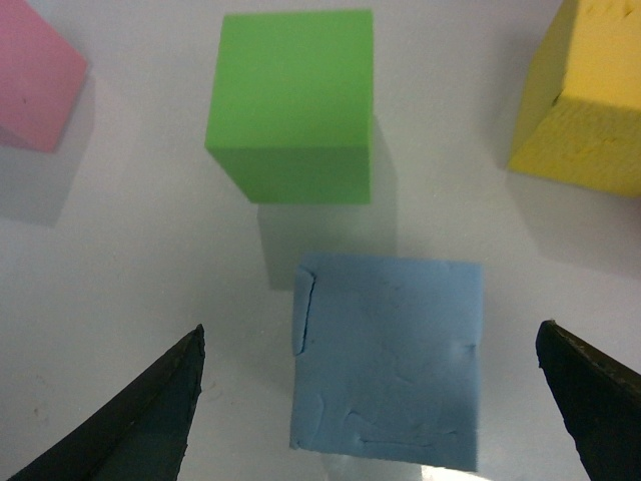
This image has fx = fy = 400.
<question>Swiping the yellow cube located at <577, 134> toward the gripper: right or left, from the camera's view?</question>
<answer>left</answer>
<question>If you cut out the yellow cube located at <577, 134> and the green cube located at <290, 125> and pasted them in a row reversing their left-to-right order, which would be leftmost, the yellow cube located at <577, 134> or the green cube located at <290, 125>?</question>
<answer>the yellow cube</answer>
